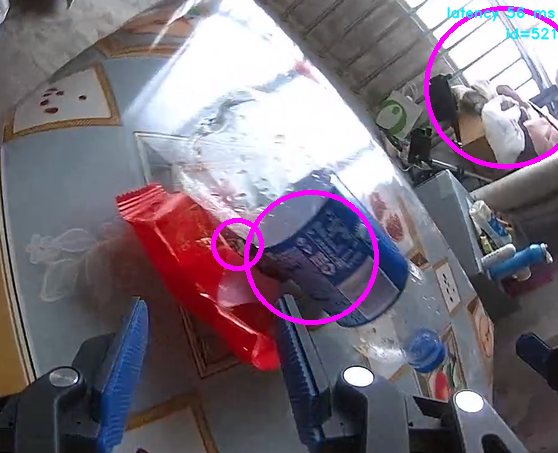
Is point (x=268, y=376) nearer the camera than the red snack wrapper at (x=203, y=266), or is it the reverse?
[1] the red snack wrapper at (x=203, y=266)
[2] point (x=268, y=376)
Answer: [1] the red snack wrapper at (x=203, y=266)
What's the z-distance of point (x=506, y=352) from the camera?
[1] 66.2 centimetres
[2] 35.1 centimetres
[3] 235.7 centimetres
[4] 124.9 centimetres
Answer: [4] 124.9 centimetres
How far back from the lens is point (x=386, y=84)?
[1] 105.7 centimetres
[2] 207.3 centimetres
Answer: [2] 207.3 centimetres
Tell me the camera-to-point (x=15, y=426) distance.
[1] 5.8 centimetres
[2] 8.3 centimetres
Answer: [1] 5.8 centimetres
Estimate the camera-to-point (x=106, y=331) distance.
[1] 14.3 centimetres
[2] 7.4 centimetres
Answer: [1] 14.3 centimetres
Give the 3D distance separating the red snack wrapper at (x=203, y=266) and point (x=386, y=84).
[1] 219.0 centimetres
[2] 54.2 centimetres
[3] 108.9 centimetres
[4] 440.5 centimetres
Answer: [1] 219.0 centimetres
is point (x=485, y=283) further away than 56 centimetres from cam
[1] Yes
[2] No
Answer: [1] Yes
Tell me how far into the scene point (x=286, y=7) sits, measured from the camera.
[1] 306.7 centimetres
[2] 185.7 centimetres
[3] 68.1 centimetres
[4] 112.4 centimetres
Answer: [2] 185.7 centimetres
